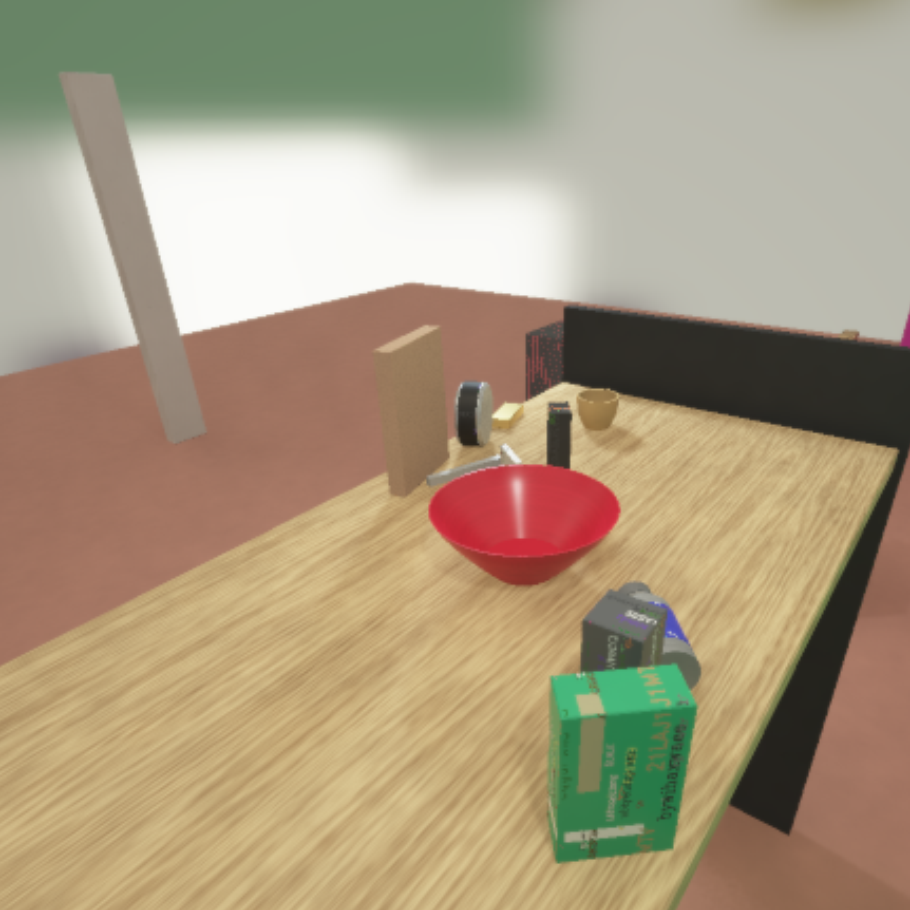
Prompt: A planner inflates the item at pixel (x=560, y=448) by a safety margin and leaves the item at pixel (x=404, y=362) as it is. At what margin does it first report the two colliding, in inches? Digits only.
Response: 5.2

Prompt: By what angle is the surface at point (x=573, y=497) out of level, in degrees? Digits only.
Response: 53

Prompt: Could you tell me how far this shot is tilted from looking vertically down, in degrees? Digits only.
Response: 66

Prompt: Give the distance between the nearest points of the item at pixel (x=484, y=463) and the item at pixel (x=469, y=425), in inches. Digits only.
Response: 1.4

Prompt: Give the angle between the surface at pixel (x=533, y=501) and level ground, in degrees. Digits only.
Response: 50

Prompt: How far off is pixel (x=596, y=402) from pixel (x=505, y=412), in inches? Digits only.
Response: 5.4

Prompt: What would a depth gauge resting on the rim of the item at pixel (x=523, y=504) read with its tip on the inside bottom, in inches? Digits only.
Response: 2.3

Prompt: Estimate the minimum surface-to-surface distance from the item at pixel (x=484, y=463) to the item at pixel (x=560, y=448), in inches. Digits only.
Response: 2.3

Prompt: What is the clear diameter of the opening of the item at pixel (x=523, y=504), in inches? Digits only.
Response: 6.7

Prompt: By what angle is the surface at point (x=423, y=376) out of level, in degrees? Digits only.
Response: 90

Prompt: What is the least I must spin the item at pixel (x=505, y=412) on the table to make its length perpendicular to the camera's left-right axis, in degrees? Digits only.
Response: 24

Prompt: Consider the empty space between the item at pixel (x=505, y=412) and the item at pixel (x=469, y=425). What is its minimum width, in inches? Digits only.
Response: 1.0

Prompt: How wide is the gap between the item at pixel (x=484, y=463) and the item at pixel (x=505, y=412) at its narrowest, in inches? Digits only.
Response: 4.4

